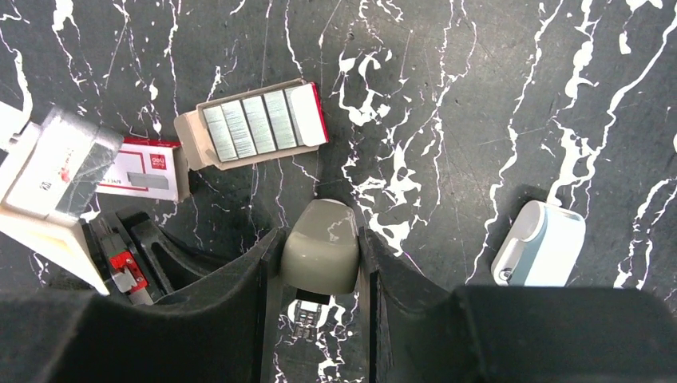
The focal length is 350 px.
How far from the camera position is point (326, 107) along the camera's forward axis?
21.0 centimetres

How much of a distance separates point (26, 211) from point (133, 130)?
118mm

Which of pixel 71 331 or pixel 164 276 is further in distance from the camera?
pixel 164 276

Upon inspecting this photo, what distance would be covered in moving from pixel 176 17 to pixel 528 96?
20.9cm

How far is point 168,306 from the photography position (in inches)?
2.57

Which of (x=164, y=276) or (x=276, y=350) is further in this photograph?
(x=276, y=350)

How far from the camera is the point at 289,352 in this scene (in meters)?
0.29

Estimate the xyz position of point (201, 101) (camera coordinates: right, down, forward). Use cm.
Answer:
(-8.7, -5.9, 21.9)

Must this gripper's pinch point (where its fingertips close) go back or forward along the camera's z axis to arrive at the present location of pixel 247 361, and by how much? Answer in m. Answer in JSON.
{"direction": "back", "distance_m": 0.065}

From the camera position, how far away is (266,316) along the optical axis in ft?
0.34

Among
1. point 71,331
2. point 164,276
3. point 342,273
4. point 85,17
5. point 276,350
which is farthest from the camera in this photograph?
point 276,350

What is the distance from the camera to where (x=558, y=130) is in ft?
0.66

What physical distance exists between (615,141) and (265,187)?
0.21 m

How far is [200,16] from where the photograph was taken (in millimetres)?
199

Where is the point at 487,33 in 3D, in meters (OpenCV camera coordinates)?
(0.080, -0.088, 0.186)

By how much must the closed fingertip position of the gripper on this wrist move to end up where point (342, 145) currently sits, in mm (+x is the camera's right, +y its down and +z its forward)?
(10, -49, 69)

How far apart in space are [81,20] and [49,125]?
0.414ft

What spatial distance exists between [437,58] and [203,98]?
144 mm

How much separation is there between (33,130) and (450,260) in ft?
0.76

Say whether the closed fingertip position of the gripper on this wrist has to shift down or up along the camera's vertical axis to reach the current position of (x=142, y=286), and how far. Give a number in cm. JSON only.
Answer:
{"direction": "down", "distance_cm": 2.3}

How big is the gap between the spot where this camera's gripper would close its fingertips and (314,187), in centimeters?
8.5

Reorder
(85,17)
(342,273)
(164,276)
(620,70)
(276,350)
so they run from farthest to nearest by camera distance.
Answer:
(276,350)
(85,17)
(620,70)
(164,276)
(342,273)

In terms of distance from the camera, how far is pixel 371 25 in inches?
7.52

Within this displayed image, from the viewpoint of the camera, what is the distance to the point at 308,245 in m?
0.12

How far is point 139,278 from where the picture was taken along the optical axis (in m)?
0.15

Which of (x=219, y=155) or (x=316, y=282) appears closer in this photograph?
(x=316, y=282)

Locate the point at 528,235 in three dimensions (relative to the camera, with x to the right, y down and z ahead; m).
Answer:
(0.112, 0.024, 0.204)
